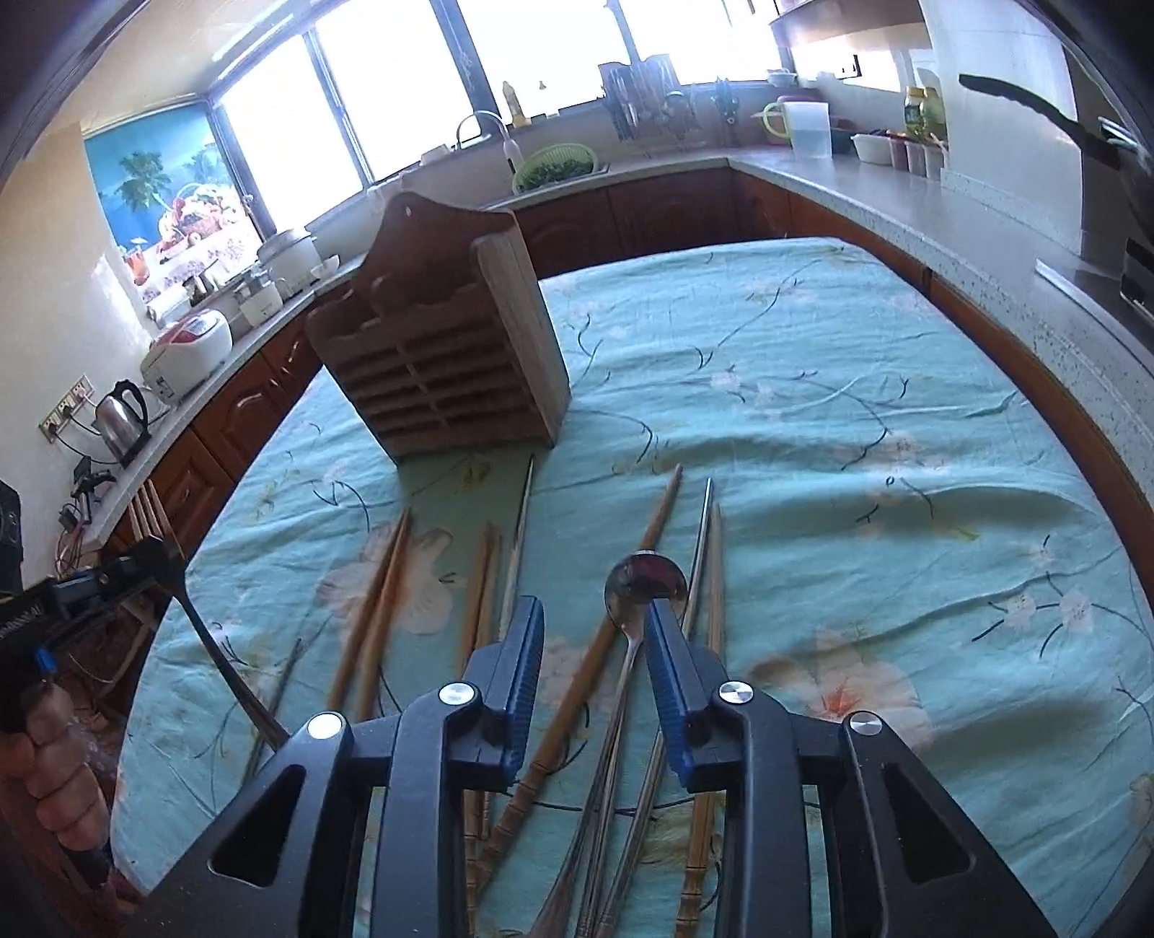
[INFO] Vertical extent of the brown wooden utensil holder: 16.1 cm.
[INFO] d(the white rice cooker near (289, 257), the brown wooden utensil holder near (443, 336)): 183.3 cm.
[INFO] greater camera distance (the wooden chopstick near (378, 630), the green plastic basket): The green plastic basket.
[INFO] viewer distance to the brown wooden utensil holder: 24.0 cm.
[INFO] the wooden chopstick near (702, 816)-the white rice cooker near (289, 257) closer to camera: The wooden chopstick.
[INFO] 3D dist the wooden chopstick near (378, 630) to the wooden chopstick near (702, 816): 18.8 cm.
